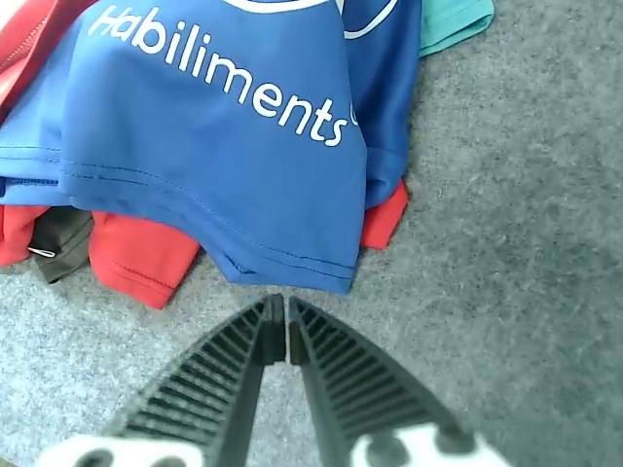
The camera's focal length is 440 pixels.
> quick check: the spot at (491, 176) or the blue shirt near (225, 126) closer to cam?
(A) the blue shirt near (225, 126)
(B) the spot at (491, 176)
A
